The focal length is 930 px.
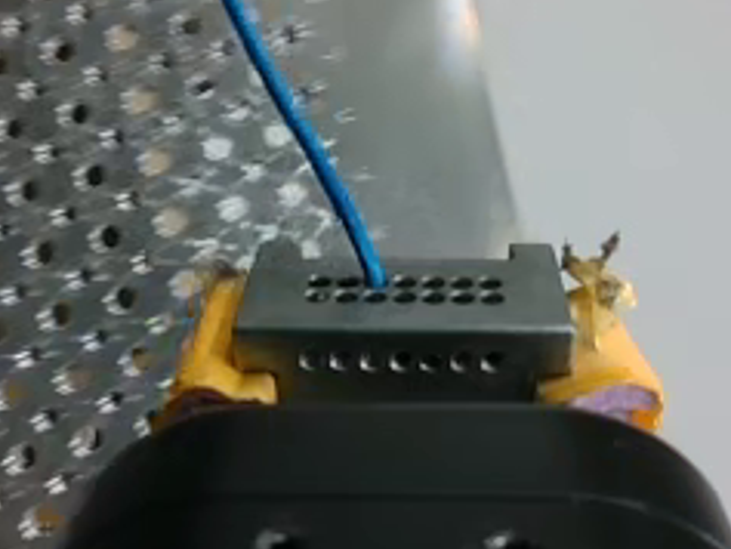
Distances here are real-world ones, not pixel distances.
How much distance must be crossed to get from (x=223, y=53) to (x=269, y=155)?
3.8cm

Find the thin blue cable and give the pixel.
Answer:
[276,90]

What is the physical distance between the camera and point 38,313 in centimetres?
30.6

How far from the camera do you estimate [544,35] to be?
12.96 inches

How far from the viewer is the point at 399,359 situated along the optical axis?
122 millimetres

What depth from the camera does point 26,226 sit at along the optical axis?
305 mm

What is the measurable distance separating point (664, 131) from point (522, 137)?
5.3cm

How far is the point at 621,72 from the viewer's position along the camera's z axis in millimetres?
332

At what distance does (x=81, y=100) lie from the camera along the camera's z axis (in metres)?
0.308

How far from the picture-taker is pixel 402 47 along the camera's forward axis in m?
0.322

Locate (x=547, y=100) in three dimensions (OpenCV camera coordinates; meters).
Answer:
(0.065, -0.062, 0.330)

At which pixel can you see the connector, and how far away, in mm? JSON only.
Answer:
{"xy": [405, 316], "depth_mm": 120}

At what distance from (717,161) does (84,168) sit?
222mm

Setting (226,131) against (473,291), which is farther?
(226,131)

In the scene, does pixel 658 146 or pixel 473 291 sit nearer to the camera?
pixel 473 291

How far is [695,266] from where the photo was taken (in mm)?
335

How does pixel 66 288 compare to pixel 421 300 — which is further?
pixel 66 288

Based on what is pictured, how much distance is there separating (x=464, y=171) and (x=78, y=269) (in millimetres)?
134

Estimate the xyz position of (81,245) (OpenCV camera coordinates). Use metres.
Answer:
(-0.092, -0.010, 0.307)
